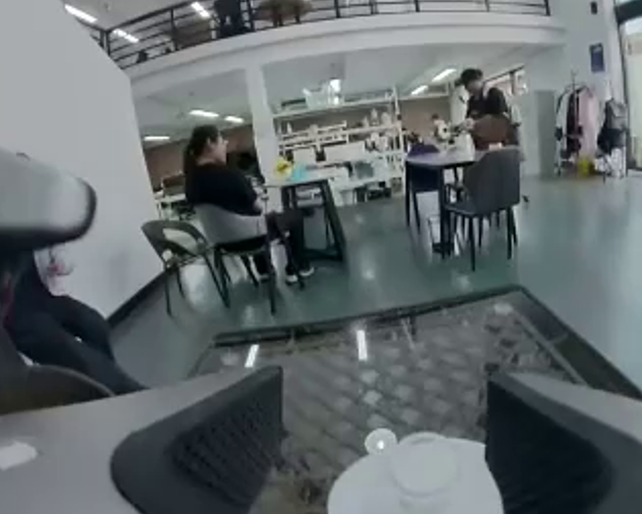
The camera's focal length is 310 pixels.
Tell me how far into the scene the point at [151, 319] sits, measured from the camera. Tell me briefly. From the lens, the point at [151, 319] is about 222.9 cm away.
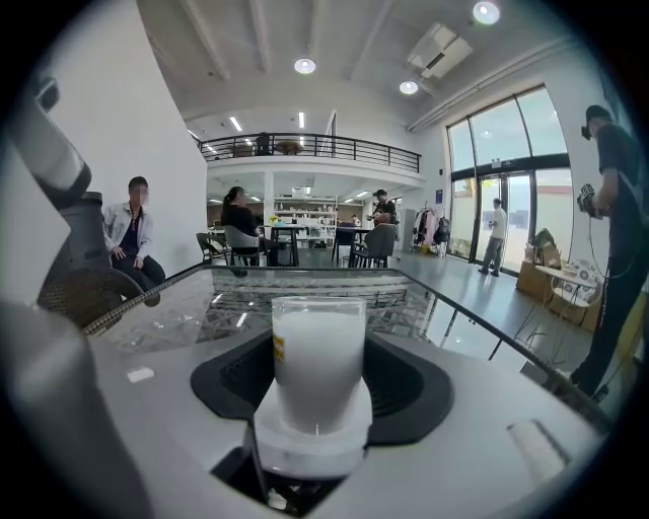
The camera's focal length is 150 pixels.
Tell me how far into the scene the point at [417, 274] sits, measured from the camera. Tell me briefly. From the lens, the point at [417, 274] is about 241.1 cm away.
